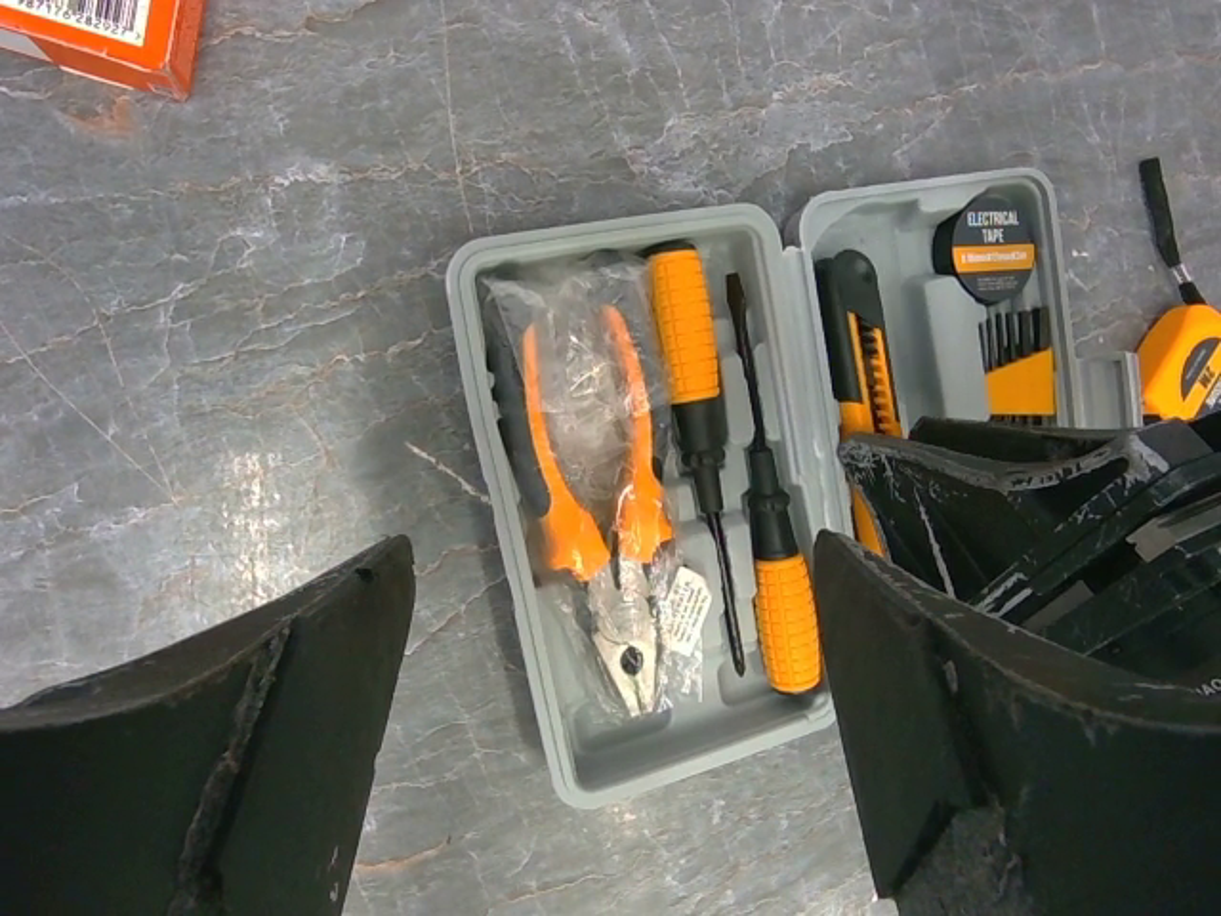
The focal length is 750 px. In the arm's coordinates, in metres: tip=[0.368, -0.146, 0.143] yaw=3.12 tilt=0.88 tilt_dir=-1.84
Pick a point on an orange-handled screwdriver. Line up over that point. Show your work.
Orange-handled screwdriver: pixel (786, 615)
Going straight down, the gripper lands at: (524, 511)
Offset right in the picture ≈ 0.099 m
Offset up in the picture ≈ -0.043 m
Picture right, in the arm's axes = (cos(yaw), sin(yaw)) = (cos(3.12), sin(3.12)) = (-1.000, 0.022)
Picture up, in the arm's axes = (-sin(yaw), cos(yaw)) = (-0.022, -1.000)
Move = offset right × picture right + offset up × picture up = 0.099 × (-1.000, 0.022) + (-0.043) × (-0.022, -1.000) = (-0.098, 0.045) m
New position = tip + move = (0.368, -0.146) + (-0.098, 0.045) = (0.270, -0.101) m
Length of the move = √((-0.098)² + 0.045²) = 0.108 m
Already lined up (within 0.02 m)? 0.108 ≥ 0.02, so no
